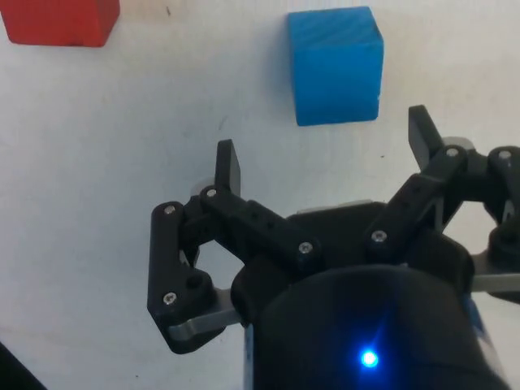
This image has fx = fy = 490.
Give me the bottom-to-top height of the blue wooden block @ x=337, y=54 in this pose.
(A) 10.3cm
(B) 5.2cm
(B) 5.2cm
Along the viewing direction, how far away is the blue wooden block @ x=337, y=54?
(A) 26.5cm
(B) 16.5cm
(A) 26.5cm
